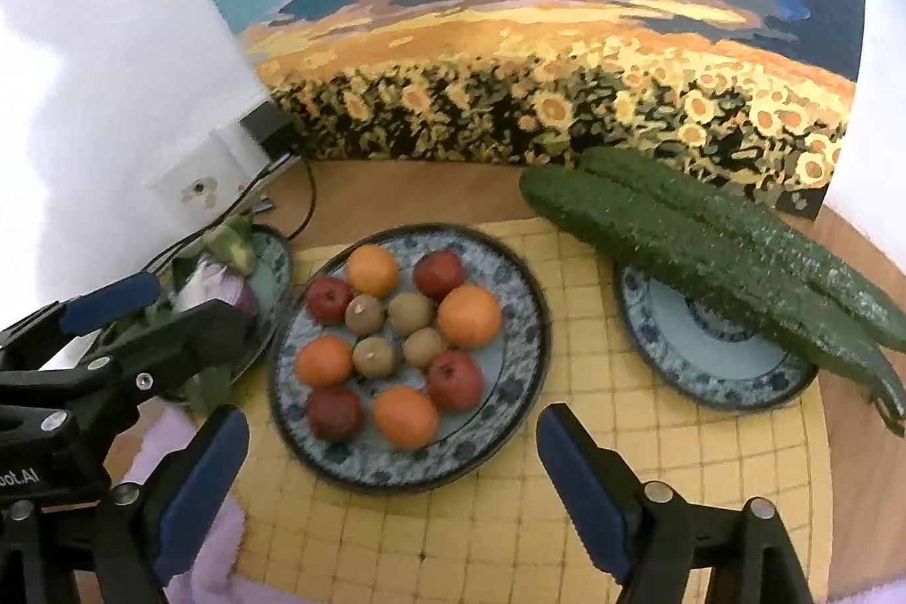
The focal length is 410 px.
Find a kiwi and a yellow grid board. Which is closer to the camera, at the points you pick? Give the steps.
Kiwi: at (410, 310), depth ≈ 23.6 cm
Yellow grid board: at (488, 548), depth ≈ 17.1 cm
Comparison: 17.1 < 23.6
Closer to the camera: yellow grid board
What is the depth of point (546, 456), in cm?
9.9
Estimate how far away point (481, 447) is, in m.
0.189
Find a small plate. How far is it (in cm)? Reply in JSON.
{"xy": [514, 365], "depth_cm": 21.3}
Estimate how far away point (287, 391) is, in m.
0.252
